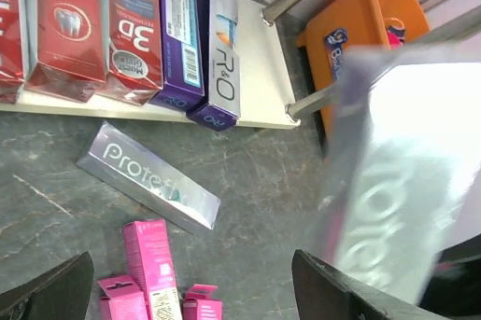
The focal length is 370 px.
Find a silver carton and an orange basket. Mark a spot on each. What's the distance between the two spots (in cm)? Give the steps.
Silver carton: pixel (114, 158), depth ~ 37.3 cm
Orange basket: pixel (361, 18), depth ~ 61.3 cm
Gap across the image ~ 45.8 cm
Depth gap = 61.3 - 37.3 = 24.0 cm
Total distance = sqrt(gap across the image**2 + depth gap**2) = sqrt(45.8**2 + 24.0**2) = 51.7 cm
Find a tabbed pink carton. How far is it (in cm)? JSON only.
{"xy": [146, 237], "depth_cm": 38.3}
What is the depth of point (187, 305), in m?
0.420
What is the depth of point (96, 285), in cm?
37.2
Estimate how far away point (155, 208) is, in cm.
42.4
